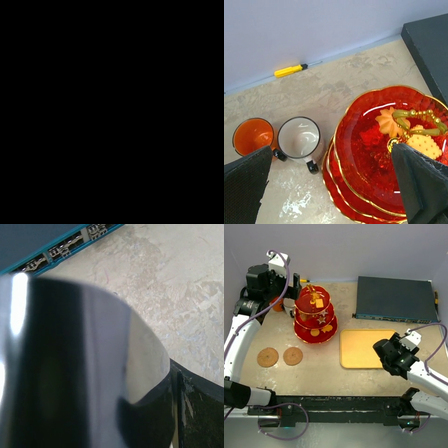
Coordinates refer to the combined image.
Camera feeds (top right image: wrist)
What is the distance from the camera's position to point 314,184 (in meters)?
0.462

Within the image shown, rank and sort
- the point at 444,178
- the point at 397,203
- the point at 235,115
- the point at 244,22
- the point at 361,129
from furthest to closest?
the point at 235,115, the point at 244,22, the point at 361,129, the point at 397,203, the point at 444,178

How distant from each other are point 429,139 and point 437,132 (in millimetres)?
15

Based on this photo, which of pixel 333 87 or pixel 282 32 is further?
pixel 333 87

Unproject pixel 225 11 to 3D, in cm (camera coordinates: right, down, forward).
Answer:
(-22.3, -20.3, 41.4)

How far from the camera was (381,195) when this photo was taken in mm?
222

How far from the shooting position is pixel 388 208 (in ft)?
0.703

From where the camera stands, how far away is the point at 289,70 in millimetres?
593

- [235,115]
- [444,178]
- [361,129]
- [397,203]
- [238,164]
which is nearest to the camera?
[444,178]

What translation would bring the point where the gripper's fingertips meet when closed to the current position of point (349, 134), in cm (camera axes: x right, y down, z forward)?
(1.7, 0.2, 10.2)

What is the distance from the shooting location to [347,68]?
1.910ft

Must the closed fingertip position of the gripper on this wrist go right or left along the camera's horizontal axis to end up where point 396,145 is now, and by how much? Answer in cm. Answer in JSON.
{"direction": "right", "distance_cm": 4.3}

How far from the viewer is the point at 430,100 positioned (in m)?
0.258

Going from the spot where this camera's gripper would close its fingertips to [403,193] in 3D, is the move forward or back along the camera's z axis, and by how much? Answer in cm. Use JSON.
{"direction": "back", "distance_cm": 2.8}

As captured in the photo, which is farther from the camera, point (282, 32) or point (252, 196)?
point (282, 32)

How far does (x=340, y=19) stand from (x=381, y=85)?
0.667 ft

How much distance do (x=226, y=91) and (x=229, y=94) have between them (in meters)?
0.032

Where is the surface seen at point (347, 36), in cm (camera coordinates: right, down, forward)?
(3.2, -21.6, 58.0)

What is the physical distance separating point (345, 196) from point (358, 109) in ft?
0.484

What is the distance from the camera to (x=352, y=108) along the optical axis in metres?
0.262

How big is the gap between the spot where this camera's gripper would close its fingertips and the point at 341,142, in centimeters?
9.9

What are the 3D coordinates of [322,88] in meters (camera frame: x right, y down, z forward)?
(-0.036, -0.067, 0.562)

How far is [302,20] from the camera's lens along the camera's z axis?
487 millimetres

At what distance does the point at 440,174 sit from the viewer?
8.4 centimetres

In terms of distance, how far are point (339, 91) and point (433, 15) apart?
1.280ft

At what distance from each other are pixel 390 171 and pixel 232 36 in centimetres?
44.8

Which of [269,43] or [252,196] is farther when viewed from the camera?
[269,43]
